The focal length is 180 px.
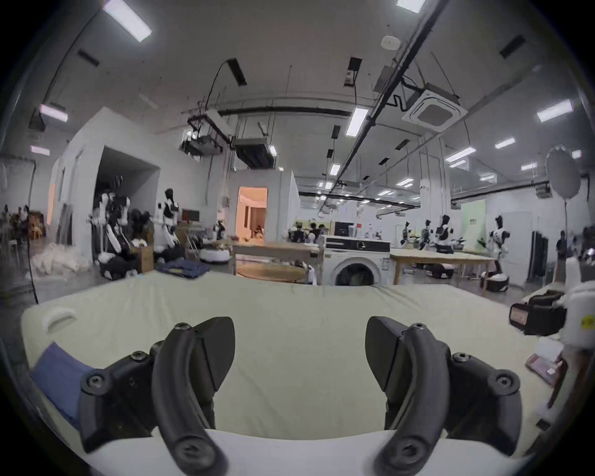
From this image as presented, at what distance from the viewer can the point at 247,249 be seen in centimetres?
156.0

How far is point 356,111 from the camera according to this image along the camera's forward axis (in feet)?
9.55

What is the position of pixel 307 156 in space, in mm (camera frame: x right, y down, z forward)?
(511, -4260, 8548)

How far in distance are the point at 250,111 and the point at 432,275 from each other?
585.2cm

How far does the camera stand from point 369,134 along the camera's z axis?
6.25 meters

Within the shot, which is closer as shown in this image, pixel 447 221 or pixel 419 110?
pixel 419 110

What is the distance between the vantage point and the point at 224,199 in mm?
5988

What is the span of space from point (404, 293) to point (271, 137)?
8.21 m

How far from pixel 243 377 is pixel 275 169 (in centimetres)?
673.6

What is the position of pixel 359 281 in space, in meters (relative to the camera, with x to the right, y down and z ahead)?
(0.526, 0.372, 1.430)

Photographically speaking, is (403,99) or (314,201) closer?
(403,99)

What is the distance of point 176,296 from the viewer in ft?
1.90

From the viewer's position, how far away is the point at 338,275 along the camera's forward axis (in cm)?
142.4

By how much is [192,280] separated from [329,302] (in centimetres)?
69.7

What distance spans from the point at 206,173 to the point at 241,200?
183.6 cm

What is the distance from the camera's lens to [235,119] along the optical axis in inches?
205.05

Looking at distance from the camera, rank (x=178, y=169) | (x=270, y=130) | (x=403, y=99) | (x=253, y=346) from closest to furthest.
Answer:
(x=253, y=346) < (x=403, y=99) < (x=178, y=169) < (x=270, y=130)

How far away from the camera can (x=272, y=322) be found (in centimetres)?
52.8

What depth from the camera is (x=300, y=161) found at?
8.64m

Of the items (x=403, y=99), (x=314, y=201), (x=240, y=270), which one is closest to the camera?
(x=240, y=270)

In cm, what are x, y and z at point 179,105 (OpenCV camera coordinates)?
(-406.4, -458.3, 403.0)

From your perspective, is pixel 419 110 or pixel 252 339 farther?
pixel 419 110

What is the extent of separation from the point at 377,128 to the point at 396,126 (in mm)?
787
